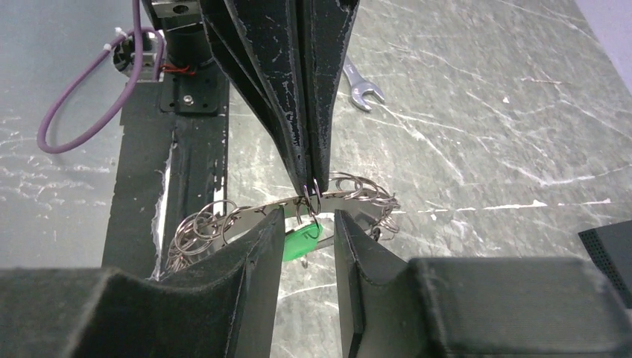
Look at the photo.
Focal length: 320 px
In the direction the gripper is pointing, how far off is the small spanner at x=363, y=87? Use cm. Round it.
33
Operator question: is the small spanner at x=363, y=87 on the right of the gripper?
yes
